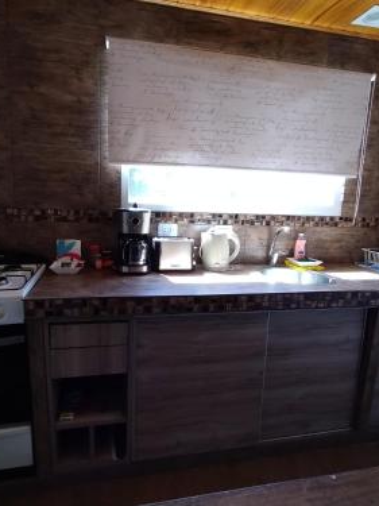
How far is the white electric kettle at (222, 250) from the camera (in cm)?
179.7
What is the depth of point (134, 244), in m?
1.608
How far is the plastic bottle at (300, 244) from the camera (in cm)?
203.1
